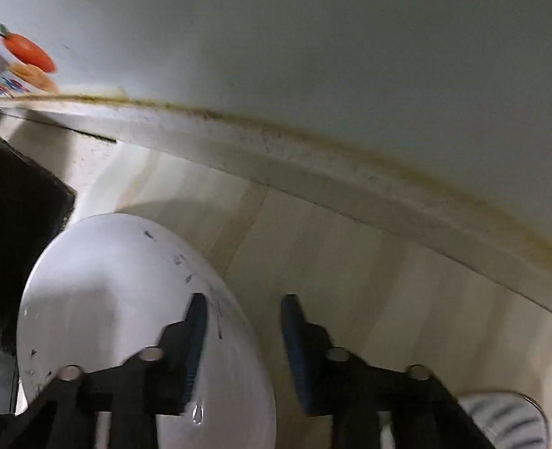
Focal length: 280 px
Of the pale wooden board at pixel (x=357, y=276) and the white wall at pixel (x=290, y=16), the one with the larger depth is the pale wooden board.
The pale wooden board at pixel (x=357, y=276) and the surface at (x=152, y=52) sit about 13.2 centimetres from each other.
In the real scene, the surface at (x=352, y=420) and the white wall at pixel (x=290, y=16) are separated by 9.7 centimetres, point to point.
